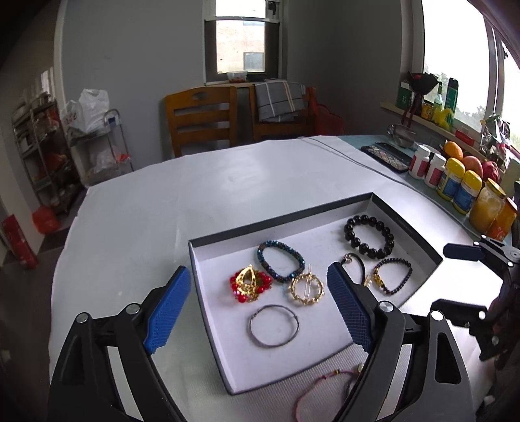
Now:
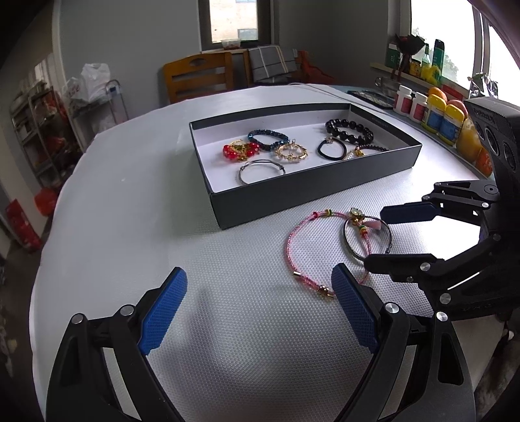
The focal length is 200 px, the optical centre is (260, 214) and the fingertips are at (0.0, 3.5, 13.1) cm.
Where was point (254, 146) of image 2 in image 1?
[265, 280]
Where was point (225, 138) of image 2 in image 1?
[230, 251]
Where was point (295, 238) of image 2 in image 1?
[303, 401]
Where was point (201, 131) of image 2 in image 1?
[203, 248]
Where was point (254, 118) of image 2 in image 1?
[265, 229]
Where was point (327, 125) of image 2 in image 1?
[346, 229]
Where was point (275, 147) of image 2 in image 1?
[289, 281]
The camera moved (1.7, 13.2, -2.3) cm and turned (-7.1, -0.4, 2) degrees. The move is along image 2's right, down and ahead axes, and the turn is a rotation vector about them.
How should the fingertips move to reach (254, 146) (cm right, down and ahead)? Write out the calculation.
Match in image 1: (265, 280)
Lens distortion: small
Without the rotation = (265, 280) rotated by (7.1, 0.4, -2) degrees = (268, 253)
Shift in y = 253 − 146 = 107 px
Pixels from centre = 253 − 214 = 39 px
Depth = (focal length × move down − pixels from centre × move ahead) ÷ shift = (200 × 13.2 − 39 × (-2.3)) ÷ 107 = (2640 − (-89.7)) ÷ 107 = 2729.7 ÷ 107 = 25.5 cm
Right of the camera ≈ -0.7 cm
Down from the camera ≈ -9.0 cm
Offset = (right, down, depth) − fingertips = (-0.7, -9.0, 25.5) − (0.0, 3.5, 13.1) = (-0.7, -12.5, 12.4) cm
Between the fingers? no
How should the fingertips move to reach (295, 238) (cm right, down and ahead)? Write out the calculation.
Match in image 1: (303, 401)
Lens distortion: too large to triangulate
Estimated depth ≈ 15.9 cm
Right of the camera = (x − centre x) × depth ÷ focal length = (295 − 260) × 15.9 ÷ 200 = 2.8 cm
Down from the camera = (y − centre y) × depth ÷ focal length = (238 − 214) × 15.9 ÷ 200 = 1.9 cm
Offset = (right, down, depth) − fingertips = (2.8, 1.9, 15.9) − (0.0, 3.5, 13.1) = (2.8, -1.6, 2.8) cm
Between the fingers? no
